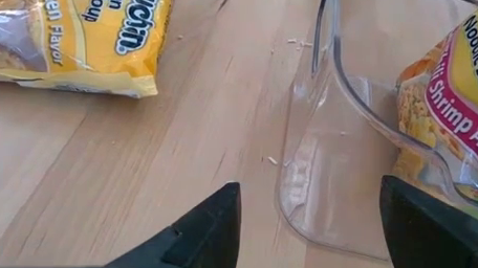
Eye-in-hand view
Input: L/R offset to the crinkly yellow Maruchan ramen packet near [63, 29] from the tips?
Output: 12.1 centimetres to the left
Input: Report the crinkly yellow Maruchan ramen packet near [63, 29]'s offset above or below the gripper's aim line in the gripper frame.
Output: 5.0 centimetres up
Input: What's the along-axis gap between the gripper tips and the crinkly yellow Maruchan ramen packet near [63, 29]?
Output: 9.4 centimetres
